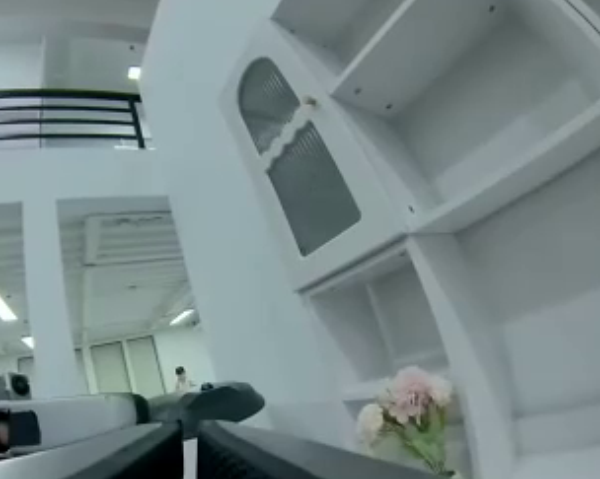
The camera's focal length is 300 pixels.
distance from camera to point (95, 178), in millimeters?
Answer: About 1691 millimeters.
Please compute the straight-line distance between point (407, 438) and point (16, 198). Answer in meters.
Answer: About 2.20 meters.
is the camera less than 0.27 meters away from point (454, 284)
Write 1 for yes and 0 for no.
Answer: 0
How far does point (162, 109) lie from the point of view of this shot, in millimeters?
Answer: About 2021 millimeters.
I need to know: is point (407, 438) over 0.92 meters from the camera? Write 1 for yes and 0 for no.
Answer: 0
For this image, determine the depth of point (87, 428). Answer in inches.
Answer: About 4 inches.
